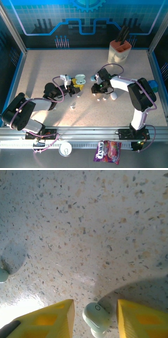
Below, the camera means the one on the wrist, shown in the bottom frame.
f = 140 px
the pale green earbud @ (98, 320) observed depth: 9.3 cm
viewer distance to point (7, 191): 13.2 cm
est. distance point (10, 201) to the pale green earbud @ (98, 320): 12.9 cm
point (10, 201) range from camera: 13.2 cm
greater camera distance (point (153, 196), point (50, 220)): Point (50, 220)
